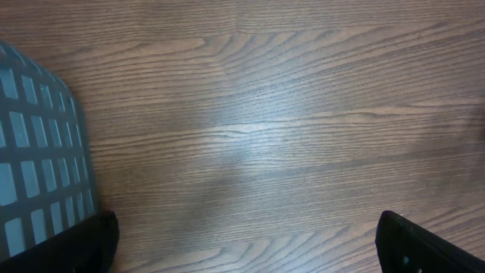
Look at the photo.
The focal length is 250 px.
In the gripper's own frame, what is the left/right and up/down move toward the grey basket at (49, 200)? left 155 millimetres, down 60 millimetres
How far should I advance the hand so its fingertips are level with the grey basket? approx. 83 millimetres
